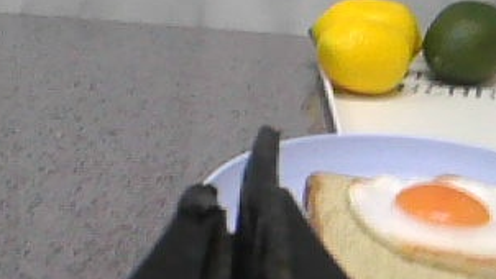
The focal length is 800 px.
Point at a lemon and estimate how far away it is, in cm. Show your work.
Location: (363, 54)
Edge pixels: (317, 56), (413, 56)
Size in pixels = 413 - 317 = 96 px
True size ≈ 7.3 cm
Depth = focal length · true size / size in pixels = 800 · 7.3 / 96 = 60.8 cm
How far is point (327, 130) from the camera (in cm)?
54.3
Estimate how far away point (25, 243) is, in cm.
36.8
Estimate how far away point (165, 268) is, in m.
0.089
